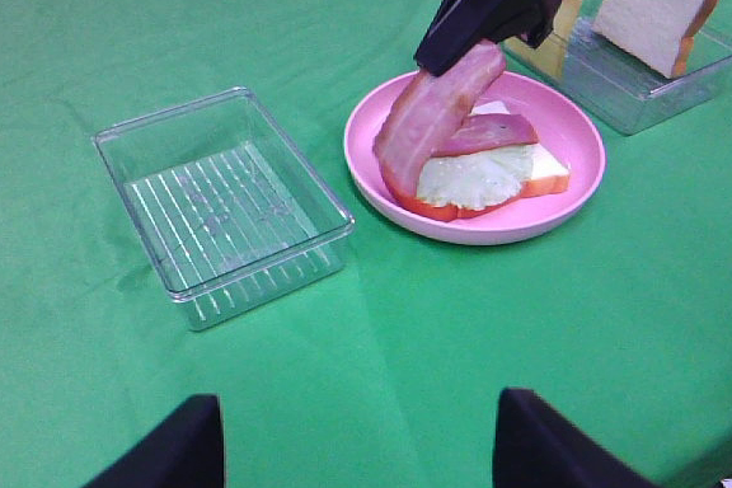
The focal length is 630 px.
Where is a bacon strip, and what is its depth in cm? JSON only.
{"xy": [430, 108], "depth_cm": 44.4}
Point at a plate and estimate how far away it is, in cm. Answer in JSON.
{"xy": [568, 134], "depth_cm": 53.9}
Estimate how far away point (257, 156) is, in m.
0.546
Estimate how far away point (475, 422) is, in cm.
38.7
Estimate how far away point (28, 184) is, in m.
0.525
